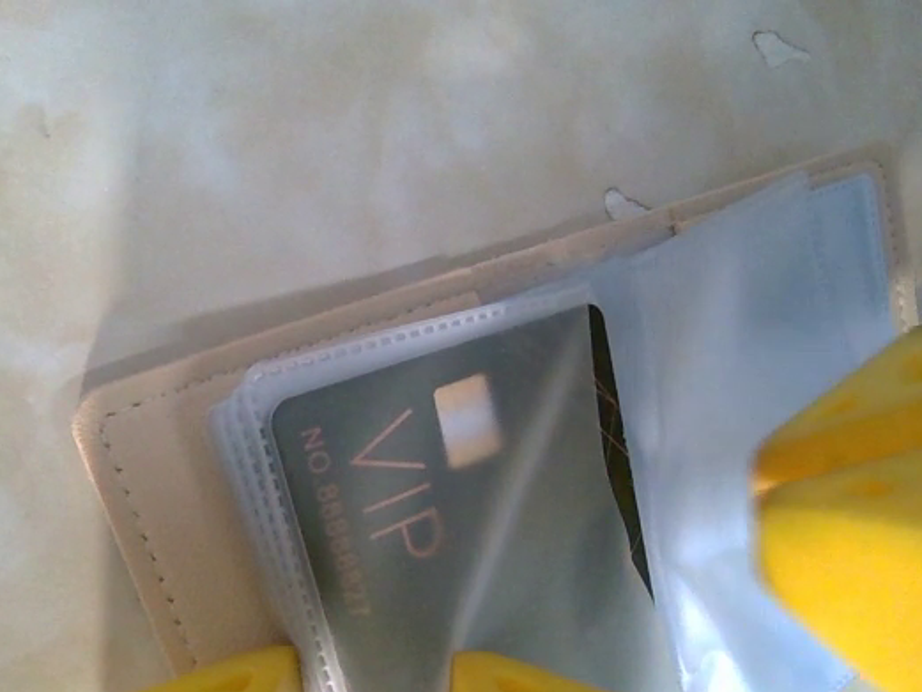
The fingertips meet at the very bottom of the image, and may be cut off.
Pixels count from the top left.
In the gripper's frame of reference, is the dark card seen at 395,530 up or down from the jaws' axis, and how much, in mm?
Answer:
It's 20 millimetres up.
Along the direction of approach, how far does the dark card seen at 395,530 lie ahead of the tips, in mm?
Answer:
Still 7 millimetres.
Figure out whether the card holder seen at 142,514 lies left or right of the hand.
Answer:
Looks like left.
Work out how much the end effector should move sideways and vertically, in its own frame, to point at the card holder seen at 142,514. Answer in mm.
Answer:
You'd move 29 millimetres left and 24 millimetres up.
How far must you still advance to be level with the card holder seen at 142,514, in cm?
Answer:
About 0.5 centimetres.
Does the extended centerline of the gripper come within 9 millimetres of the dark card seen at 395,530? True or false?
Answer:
False.
